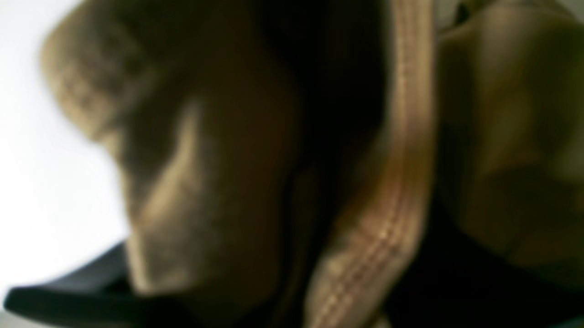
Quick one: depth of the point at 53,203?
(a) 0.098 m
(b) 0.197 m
b
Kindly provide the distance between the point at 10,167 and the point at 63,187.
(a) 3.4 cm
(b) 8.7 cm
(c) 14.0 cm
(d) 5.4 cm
d
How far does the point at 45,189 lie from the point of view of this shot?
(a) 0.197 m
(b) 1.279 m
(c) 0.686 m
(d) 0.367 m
a
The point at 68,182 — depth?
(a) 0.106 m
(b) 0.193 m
b
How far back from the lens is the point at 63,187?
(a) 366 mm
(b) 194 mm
b
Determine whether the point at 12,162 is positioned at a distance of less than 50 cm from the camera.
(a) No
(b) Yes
b
